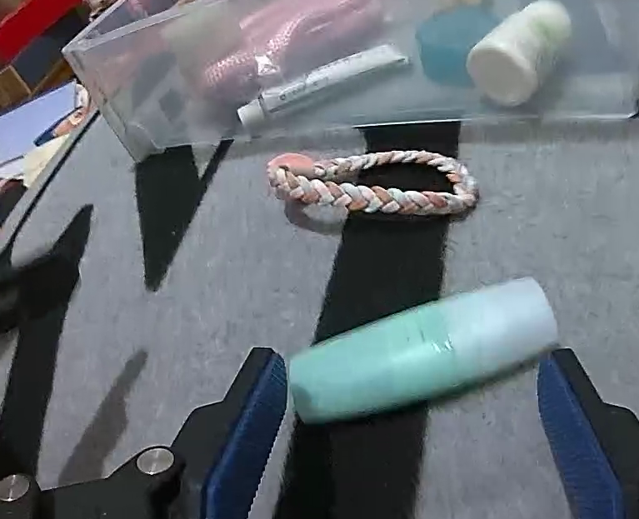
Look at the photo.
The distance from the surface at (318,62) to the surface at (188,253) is 9 centimetres.
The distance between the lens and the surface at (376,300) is 16 centimetres.
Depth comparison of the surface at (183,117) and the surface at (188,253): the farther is the surface at (183,117).
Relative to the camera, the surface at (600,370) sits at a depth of 11 centimetres.
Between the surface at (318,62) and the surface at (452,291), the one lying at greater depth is the surface at (318,62).
